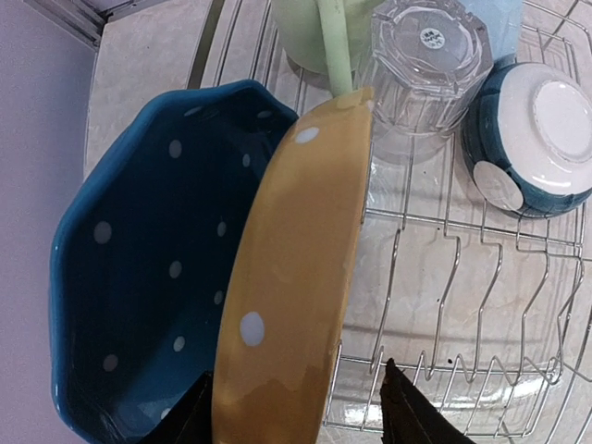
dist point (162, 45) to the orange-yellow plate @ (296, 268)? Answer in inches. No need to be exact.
Looks like 13 inches.

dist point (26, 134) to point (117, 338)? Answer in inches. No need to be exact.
Looks like 12 inches.

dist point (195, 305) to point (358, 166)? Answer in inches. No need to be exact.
Looks like 4 inches.

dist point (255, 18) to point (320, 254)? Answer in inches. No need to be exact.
Looks like 11 inches.

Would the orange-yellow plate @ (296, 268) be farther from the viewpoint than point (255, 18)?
No.

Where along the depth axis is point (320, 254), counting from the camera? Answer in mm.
70 millimetres, roughly.

